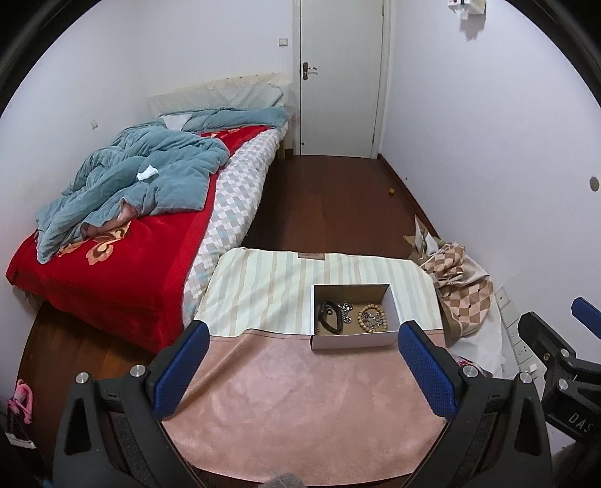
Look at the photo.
Seen from the camera, point (349,303) lies at a depth of 52.6cm.
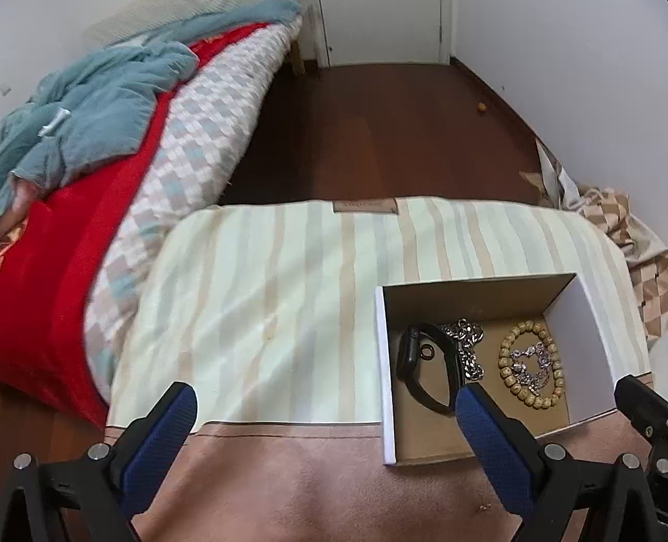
Seen from the camera, point (227,411) lies at a depth of 22.4cm.
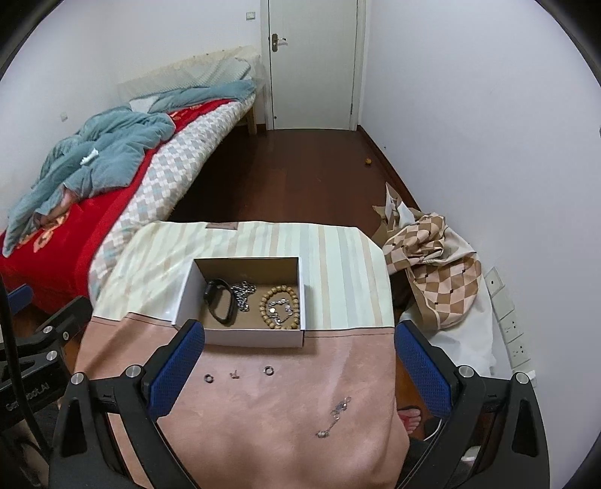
Seen from the camera, point (400,143) lies at a depth of 127.9cm.
